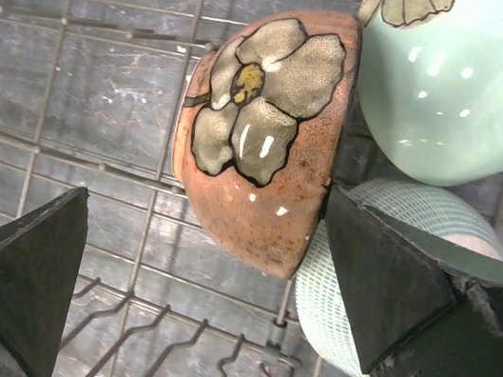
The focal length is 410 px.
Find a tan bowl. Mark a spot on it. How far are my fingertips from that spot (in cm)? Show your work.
Where the fingertips would meet: pixel (205, 196), depth ~ 15.0 cm
Tan bowl: pixel (283, 93), depth ~ 14.8 cm
Forward = object depth - fingertip depth = 14.8 - 15.0 = -0.2 cm
Right of the fingertips ~ 2.8 cm
Down from the fingertips ~ -3.7 cm
Total distance = sqrt(forward**2 + right**2 + down**2) = sqrt((-0.2)**2 + 2.8**2 + (-3.7)**2) = 4.6 cm
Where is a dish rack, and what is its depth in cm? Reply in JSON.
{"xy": [42, 22], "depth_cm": 36.8}
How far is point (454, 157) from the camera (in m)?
0.170
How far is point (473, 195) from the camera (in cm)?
26.9
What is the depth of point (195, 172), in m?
0.167
